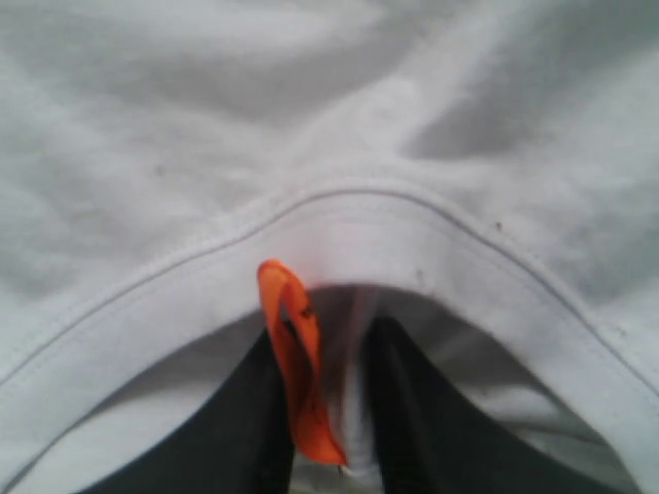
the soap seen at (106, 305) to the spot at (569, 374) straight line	Soap not found.
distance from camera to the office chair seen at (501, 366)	No office chair visible.
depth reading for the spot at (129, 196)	0.111 meters.
